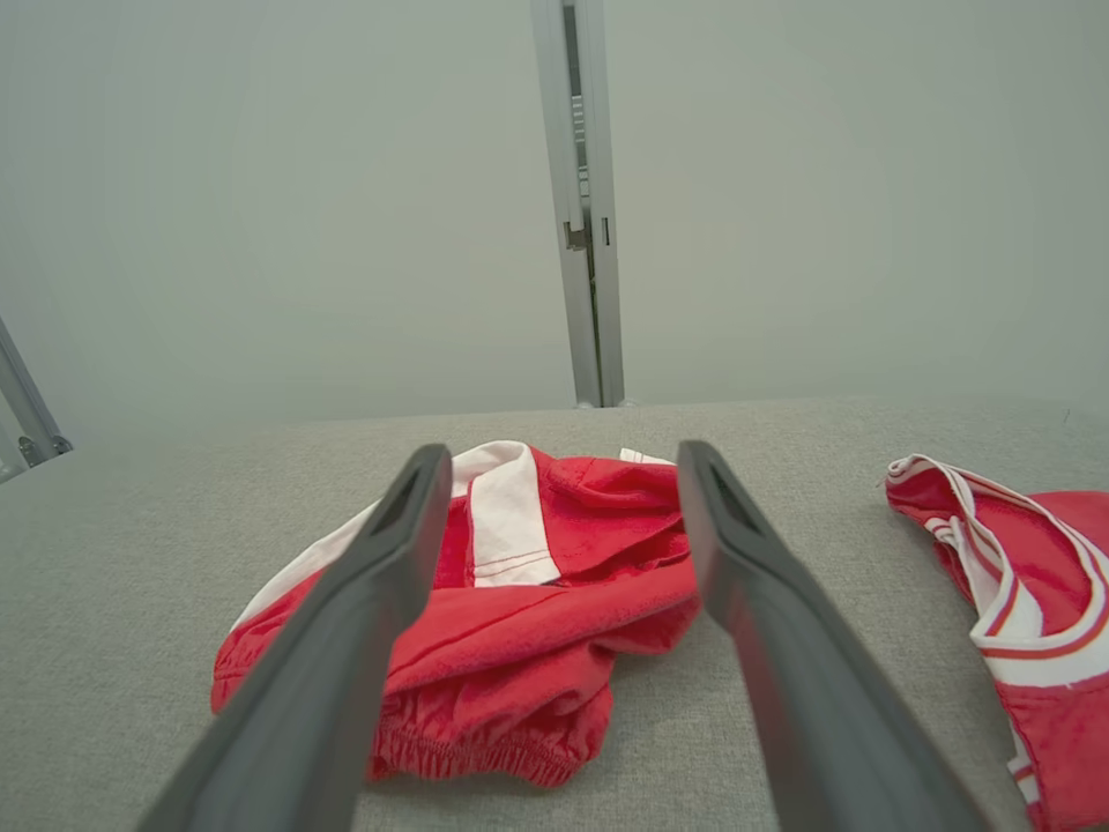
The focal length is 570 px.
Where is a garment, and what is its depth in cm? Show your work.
Position in the image: (562, 591)
Edge pixels: (515, 775), (581, 458)
Apparent span = √((581 - 515)² + (775 - 458)²) = 324 px
True span ≈ 14.5 cm
Distance = focal length × true span / apparent span = 570 × 14.5 / 324 = 25.5 cm
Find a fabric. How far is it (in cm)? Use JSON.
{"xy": [13, 645], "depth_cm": 32.8}
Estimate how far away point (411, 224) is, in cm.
77.1
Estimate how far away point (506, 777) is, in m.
0.230
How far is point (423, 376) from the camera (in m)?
0.868
